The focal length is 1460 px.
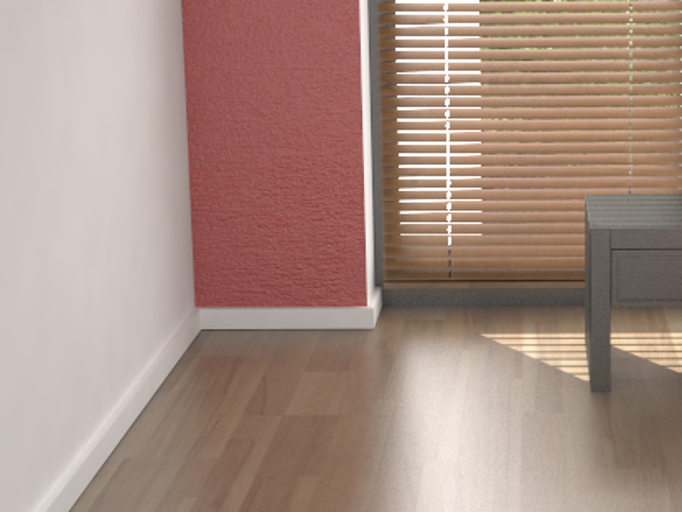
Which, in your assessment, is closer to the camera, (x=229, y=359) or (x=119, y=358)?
(x=119, y=358)

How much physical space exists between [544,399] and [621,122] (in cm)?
99

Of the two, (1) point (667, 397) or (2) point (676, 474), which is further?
(1) point (667, 397)

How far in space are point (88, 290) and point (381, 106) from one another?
1283 mm

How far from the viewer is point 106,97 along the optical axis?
3.43 metres

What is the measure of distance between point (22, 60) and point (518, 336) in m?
1.79

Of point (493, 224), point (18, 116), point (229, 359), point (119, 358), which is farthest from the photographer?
point (493, 224)

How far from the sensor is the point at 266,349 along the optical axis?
4135 mm

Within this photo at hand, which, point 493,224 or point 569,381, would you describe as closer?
point 569,381

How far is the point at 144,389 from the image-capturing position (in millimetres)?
3731

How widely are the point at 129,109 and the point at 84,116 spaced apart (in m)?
0.35

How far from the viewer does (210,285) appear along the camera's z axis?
4.32 m

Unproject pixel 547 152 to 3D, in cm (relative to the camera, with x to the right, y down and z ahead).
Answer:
(61, -30, 427)

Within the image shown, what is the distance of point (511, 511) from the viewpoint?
304 cm

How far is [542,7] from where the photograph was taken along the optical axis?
4168 millimetres

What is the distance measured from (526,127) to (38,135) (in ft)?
5.62

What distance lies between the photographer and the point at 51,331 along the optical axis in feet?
10.2

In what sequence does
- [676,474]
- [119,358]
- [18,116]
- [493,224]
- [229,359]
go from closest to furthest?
[18,116] → [676,474] → [119,358] → [229,359] → [493,224]

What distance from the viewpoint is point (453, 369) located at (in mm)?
3905

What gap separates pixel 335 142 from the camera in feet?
13.7

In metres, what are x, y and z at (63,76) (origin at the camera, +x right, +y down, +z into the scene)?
(-0.58, -0.38, 3.13)

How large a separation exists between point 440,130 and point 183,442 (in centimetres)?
129

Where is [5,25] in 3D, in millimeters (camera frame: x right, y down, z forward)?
(-623, -433, 2790)
